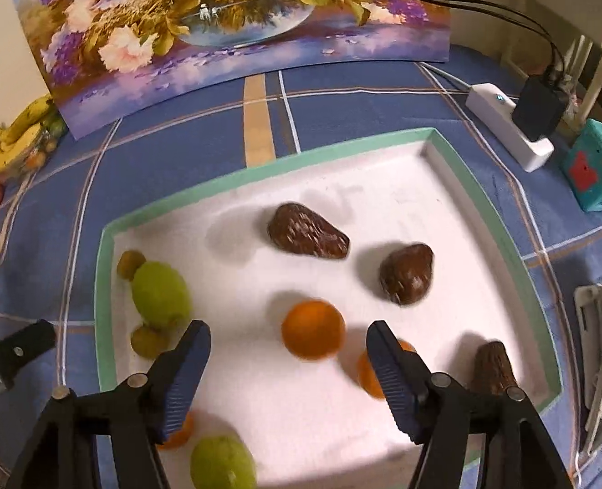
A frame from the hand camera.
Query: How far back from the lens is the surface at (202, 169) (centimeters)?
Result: Depth: 22.8 cm.
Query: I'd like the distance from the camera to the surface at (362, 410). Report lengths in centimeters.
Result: The camera is 14.0 cm from the surface at (362, 410).
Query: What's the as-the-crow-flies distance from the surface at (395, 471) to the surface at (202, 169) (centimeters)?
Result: It comes to 27.1 cm.
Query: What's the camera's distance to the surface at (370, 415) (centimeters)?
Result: It's 13.8 cm away.
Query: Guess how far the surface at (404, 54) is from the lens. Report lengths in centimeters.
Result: I'd estimate 29.3 cm.
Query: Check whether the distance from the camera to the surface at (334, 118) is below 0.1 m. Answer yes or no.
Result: No.
